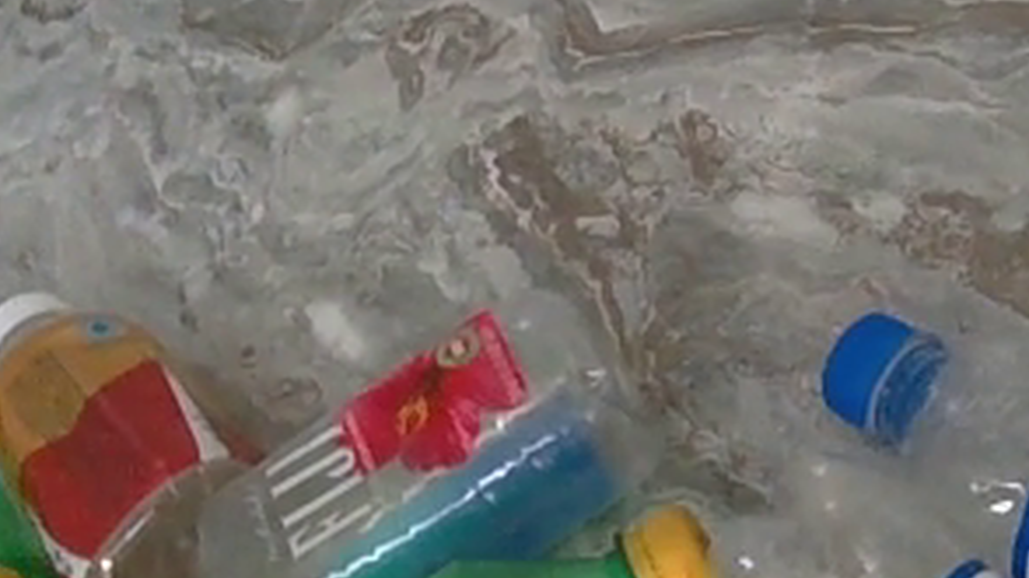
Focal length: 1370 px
One statement says the yellow cap at (670, 548) is right of the image centre; another says it is left. Which should be accepted, the second or the first? The first.
Suppose something hits the blue cap at (880, 376) on the side next to the yellow cap at (670, 548). Does the blue cap at (880, 376) move left or right in the image? Right.
If you spun the picture half a turn, which of the blue cap at (880, 376) or the yellow cap at (670, 548) would sit lower in the frame? The blue cap.
Scanning the photo from top to bottom, which of the blue cap at (880, 376) or the yellow cap at (670, 548) would you reach first? The blue cap.
